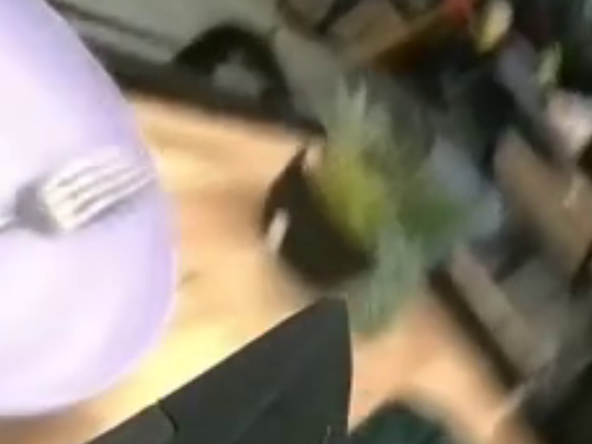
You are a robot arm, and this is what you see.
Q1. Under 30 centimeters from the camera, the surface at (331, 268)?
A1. no

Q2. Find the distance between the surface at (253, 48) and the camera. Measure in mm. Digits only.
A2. 712

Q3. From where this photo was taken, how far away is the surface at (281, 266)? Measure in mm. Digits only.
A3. 580

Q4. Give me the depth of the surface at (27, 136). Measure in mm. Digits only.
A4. 445

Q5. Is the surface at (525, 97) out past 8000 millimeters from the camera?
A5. no

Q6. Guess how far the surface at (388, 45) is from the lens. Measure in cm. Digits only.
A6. 363.5

